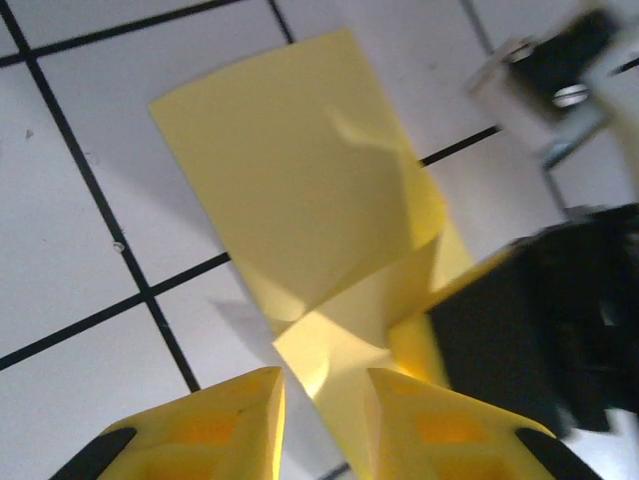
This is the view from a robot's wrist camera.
**Question:** Which has more distance from the camera: point x=79, y=97 or point x=635, y=272?
**Answer:** point x=79, y=97

**Question:** Q: distance between the paper located at x=291, y=170 and point x=300, y=313, in mm? Leave out the unit.
**Answer:** 61

**Question:** From this vantage point, how far off is the paper located at x=291, y=170, in mm? Leave out the unit.
**Answer:** 169

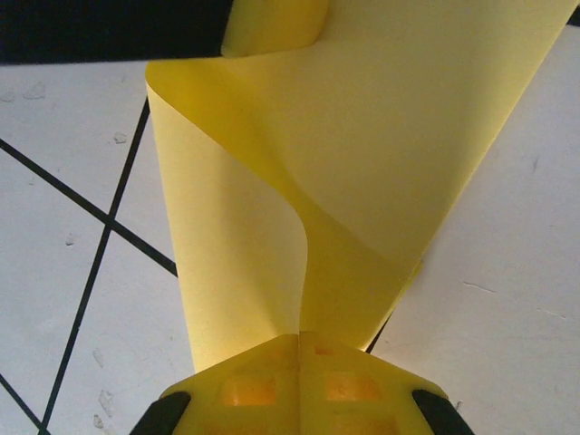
**Question:** Which has more distance from the camera: point x=467, y=405 or point x=85, y=166?
**Answer:** point x=85, y=166

**Question:** Q: distance between the sheet located at x=409, y=136 and point x=111, y=332, in mm? Leave out the unit.
**Answer:** 125

**Question:** From this vantage point, how far off is the sheet located at x=409, y=136, in mm? Leave out the unit.
**Answer:** 84

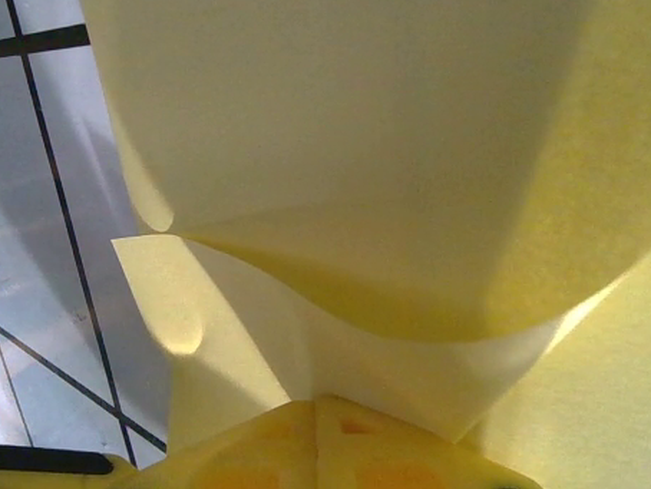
**Question:** Which has more distance from the camera: point x=91, y=300 or the paper located at x=389, y=88?
**Answer:** point x=91, y=300

**Question:** Q: distance between point x=72, y=483 and the paper located at x=389, y=88, in mm? Leave out the unit.
**Answer:** 108

**Question:** From this vantage point, how far off is point x=277, y=331, in mm? Leave out the unit.
**Answer:** 94

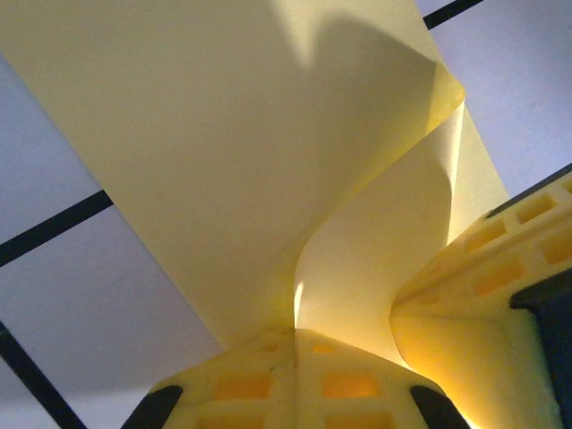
**Question:** Which has more distance from the camera: point x=96, y=176 or point x=467, y=139?
**Answer:** point x=467, y=139

**Question:** Q: distance between point x=564, y=143 and the paper located at x=223, y=130, in mm? Leave out the unit.
**Answer:** 117

**Question:** From this vantage point, how far off is the paper located at x=223, y=130, in mm? Leave out the unit.
**Answer:** 88

